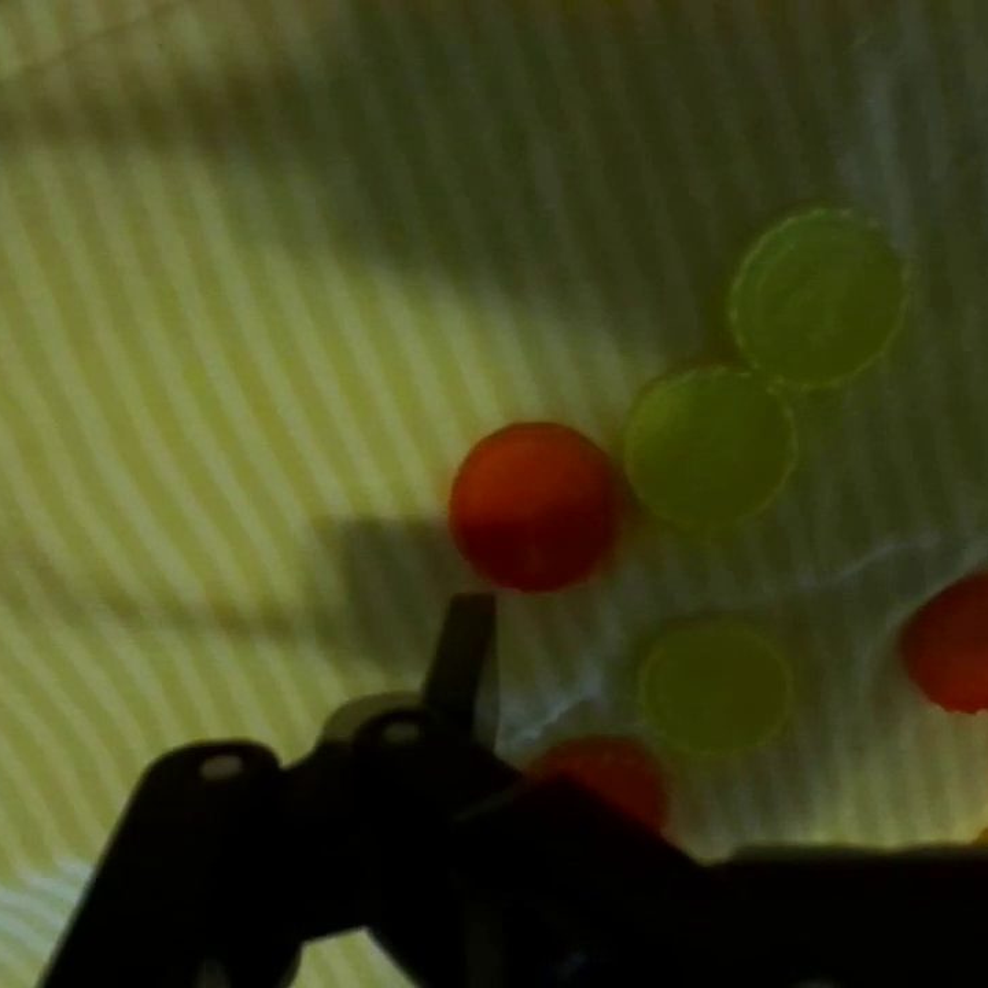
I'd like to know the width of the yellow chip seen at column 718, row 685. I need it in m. 0.031 m
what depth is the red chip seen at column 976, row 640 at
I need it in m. 0.201 m
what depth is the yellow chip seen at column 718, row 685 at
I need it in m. 0.203 m
